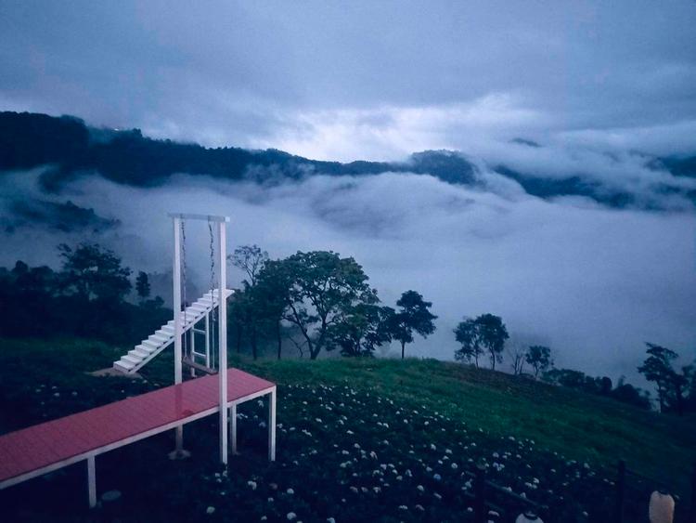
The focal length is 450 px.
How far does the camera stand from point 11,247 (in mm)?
45719

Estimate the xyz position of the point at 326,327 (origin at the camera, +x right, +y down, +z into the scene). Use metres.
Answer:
(-1.47, 4.44, 30.34)

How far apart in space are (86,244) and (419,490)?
1185 inches

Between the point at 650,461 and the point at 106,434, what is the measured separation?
2107 cm

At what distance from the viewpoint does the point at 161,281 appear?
49.3 m

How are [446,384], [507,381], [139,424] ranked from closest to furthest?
[139,424]
[446,384]
[507,381]

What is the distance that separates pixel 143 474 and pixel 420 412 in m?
9.73

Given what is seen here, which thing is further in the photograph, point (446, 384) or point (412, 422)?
point (446, 384)

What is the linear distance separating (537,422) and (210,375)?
15309mm

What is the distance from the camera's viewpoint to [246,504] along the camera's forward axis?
24.9ft

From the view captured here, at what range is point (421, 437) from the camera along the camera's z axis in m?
13.2

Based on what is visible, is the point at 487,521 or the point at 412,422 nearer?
the point at 487,521

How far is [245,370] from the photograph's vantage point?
19766 mm

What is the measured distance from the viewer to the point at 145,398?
9.39 meters

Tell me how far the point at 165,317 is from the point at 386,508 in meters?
30.4

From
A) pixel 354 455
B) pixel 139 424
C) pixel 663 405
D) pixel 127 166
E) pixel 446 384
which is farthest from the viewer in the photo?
pixel 127 166

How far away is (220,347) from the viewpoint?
9094 mm

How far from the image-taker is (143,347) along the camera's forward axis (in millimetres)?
14547

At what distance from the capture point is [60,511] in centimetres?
743

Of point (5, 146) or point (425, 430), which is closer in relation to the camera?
point (425, 430)

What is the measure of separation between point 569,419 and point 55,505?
850 inches

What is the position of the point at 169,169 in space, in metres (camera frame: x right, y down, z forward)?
(-26.83, -13.80, 67.69)

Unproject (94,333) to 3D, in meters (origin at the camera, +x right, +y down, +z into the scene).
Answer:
(-15.26, 4.35, 27.09)
